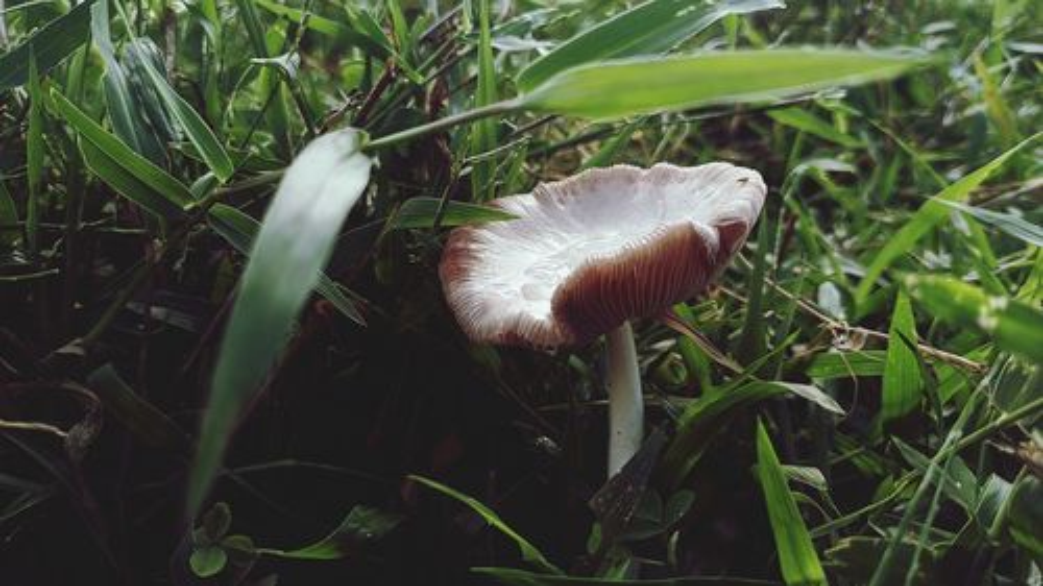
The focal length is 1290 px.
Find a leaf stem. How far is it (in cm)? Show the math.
Location: (443, 124)
Opposite edges: (364, 147), (520, 101)
Size in the image = √((520 − 364)² + (147 − 101)²) = 163 px
Physical size ≈ 2.8 cm
Distance = focal length × physical size / size in the image = 1290 × 2.8 / 163 = 22.2 cm
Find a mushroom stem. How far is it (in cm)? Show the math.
Location: (624, 399)
Opposite edges: (622, 468), (624, 322)
Size in the image = √((624 − 622)² + (468 − 322)²) = 146 px
Physical size ≈ 3.5 cm
Distance = focal length × physical size / size in the image = 1290 × 3.5 / 146 = 30.9 cm
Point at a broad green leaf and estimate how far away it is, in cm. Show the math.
Location: (708, 82)
Opposite edges: (520, 99), (925, 61)
Size in the image = √((925 − 520)² + (99 − 61)²) = 407 px
Physical size ≈ 6.8 cm
Distance = focal length × physical size / size in the image = 1290 × 6.8 / 407 = 21.6 cm
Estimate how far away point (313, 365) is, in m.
0.320
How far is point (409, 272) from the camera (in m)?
0.323
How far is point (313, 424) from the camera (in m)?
0.321
